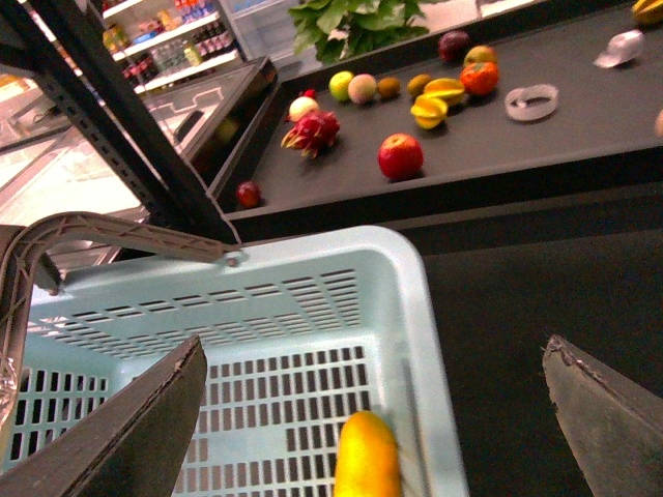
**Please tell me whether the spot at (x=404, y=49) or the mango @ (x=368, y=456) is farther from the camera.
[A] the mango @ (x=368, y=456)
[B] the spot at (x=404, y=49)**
[B]

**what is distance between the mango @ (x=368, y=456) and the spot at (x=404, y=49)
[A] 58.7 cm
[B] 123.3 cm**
[B]

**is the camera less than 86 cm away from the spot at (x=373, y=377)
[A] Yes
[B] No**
[A]

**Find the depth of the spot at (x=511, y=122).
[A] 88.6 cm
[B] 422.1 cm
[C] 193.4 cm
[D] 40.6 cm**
[A]

